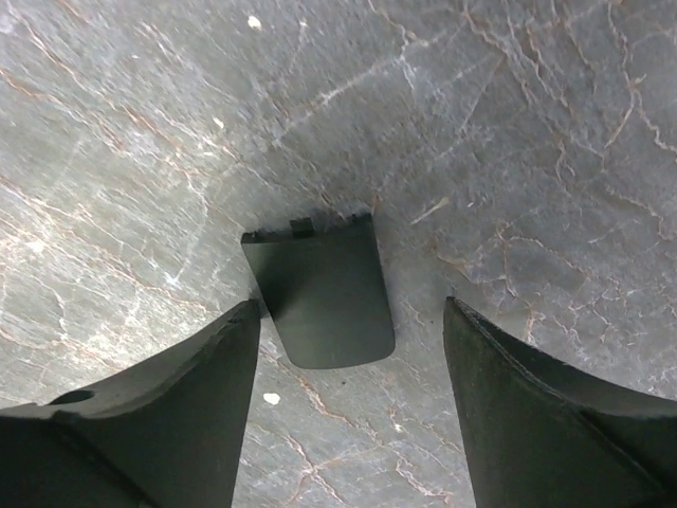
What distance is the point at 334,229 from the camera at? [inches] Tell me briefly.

The point at 334,229 has a depth from the camera of 5.2 in.

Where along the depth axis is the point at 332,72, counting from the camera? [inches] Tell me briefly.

Measured from the camera, the point at 332,72 is 4.2 in away.

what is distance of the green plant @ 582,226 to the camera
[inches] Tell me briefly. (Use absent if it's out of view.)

absent

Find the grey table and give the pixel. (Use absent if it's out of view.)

565,159

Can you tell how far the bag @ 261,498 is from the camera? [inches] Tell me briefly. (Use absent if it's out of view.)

absent

